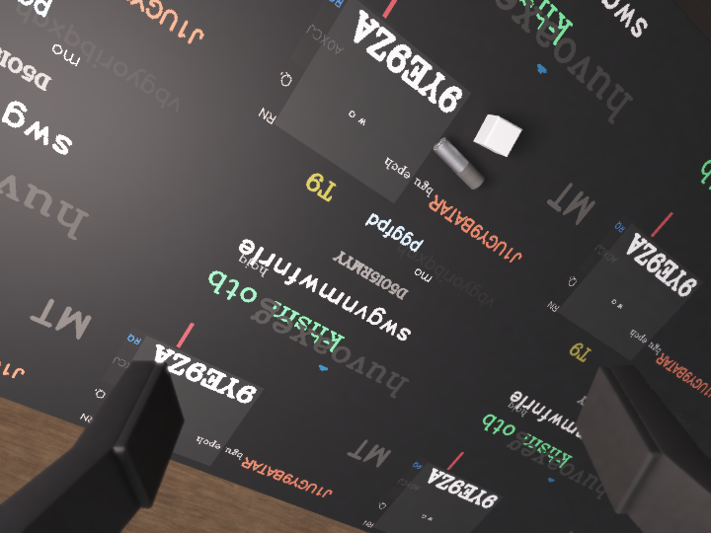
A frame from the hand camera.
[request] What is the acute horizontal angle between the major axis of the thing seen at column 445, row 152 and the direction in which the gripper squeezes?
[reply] about 42°
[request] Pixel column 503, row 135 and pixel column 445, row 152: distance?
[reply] about 4.6cm
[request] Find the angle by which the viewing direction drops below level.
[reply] about 67°
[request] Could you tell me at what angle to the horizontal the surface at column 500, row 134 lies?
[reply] about 0°
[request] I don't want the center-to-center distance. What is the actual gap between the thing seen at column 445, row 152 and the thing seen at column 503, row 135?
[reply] about 1.5cm
